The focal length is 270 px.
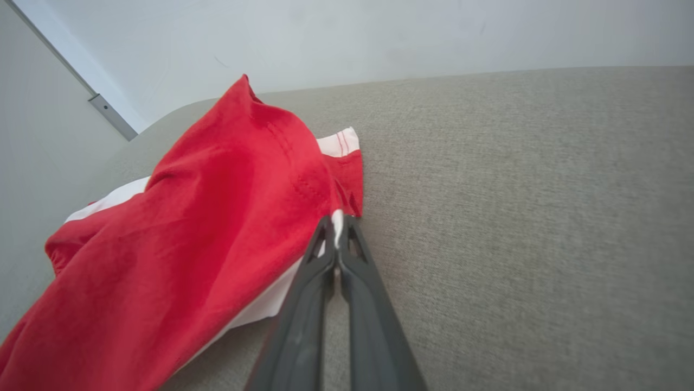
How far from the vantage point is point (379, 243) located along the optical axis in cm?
15.1

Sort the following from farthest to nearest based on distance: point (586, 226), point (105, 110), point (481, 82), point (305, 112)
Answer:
point (105, 110)
point (305, 112)
point (481, 82)
point (586, 226)

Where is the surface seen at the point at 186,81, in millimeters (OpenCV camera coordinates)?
(-422, -299, 693)

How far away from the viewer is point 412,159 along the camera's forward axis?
189 millimetres

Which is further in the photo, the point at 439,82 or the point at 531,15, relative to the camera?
the point at 531,15

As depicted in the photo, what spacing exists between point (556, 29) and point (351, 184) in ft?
1.16

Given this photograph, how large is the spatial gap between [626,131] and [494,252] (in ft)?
0.41

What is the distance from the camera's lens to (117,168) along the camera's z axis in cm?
35.5

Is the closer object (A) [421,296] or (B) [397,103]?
(A) [421,296]

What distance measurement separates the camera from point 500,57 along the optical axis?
14.51 inches

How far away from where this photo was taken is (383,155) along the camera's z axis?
201 mm

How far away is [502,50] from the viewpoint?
0.36 m

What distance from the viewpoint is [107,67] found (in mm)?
806

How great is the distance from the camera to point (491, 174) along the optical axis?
0.531 feet

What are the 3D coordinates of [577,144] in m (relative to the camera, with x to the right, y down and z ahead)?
(0.144, -0.031, 0.161)

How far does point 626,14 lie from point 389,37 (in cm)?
28.9

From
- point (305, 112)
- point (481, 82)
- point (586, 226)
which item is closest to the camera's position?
point (586, 226)

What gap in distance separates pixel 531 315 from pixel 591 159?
0.10 metres

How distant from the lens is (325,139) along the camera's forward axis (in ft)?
0.73

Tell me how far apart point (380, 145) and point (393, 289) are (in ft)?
0.38

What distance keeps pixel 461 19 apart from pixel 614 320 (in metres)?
0.39

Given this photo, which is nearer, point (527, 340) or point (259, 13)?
point (527, 340)

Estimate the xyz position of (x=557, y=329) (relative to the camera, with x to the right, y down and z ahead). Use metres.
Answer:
(0.085, 0.054, 0.103)
